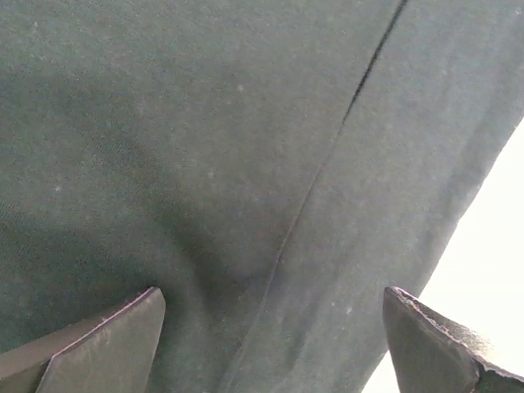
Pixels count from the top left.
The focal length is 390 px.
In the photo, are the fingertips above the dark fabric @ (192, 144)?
no
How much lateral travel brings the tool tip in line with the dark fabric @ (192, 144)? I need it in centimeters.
2.6 cm to the left
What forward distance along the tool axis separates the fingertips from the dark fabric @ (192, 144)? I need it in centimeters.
3.1 cm
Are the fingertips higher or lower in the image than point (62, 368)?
higher
